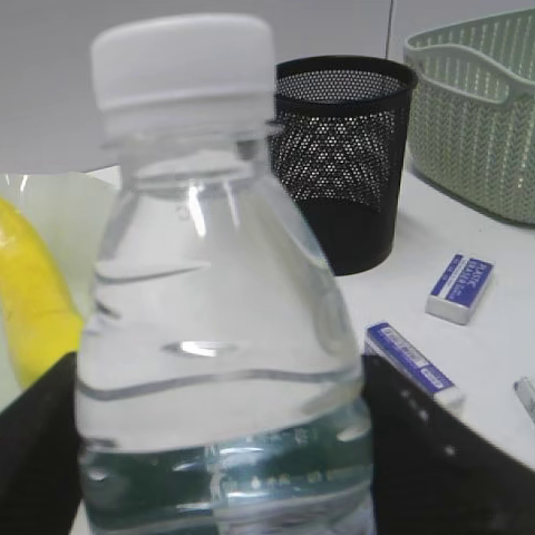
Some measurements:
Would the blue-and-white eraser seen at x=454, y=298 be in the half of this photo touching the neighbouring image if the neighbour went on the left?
no

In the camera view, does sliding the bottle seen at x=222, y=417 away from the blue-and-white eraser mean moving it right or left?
left

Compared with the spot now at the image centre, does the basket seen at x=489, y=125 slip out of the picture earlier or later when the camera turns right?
later

